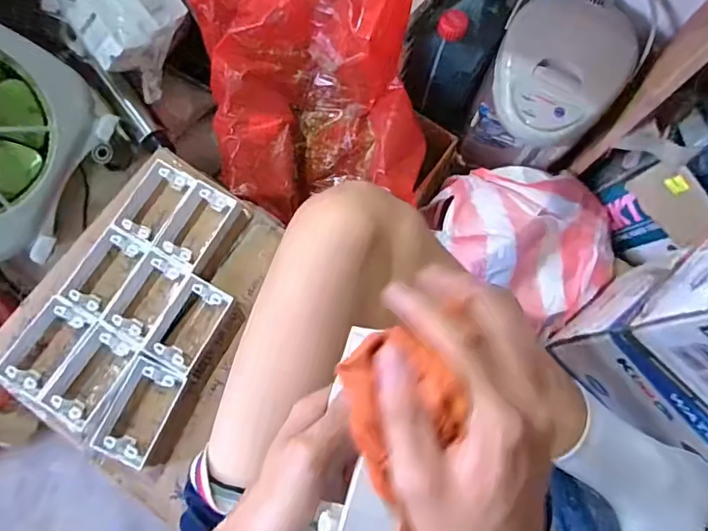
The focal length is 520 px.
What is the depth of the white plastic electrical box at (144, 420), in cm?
69.9
